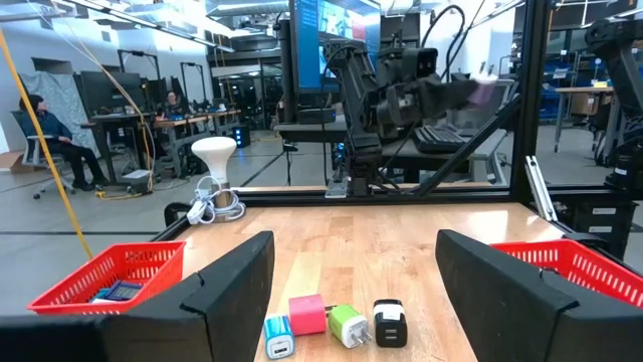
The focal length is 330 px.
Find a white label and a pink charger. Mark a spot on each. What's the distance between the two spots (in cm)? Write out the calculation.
White label: at (599, 210), depth ≈ 70.5 cm
Pink charger: at (306, 310), depth ≈ 36.5 cm
Offset across the image ≈ 62.8 cm
Depth offset = 70.5 - 36.5 = 34.0 cm
Straight-line distance = sqrt(offset across the image^2 + depth offset^2) = sqrt(62.8^2 + 34.0^2) = 71.4 cm
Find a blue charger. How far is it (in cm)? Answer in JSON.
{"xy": [277, 332], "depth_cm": 34.0}
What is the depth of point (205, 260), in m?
0.539
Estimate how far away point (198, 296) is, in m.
0.064
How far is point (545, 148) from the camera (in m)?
4.649
